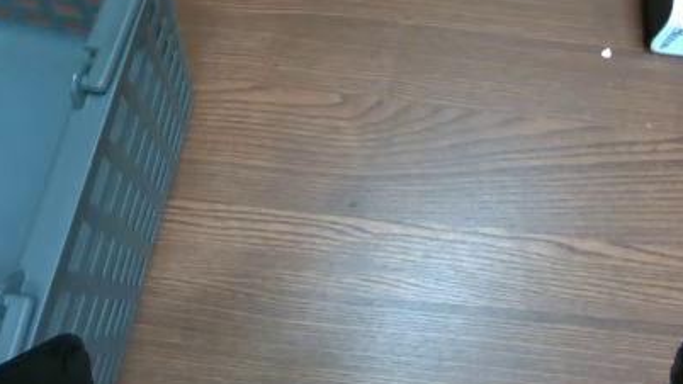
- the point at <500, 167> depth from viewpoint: 53.8 centimetres
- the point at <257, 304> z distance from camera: 50.1 centimetres
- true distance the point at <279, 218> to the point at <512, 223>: 22.2 centimetres
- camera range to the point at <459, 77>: 56.1 centimetres
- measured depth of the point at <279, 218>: 52.0 centimetres
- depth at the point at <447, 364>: 49.2 centimetres
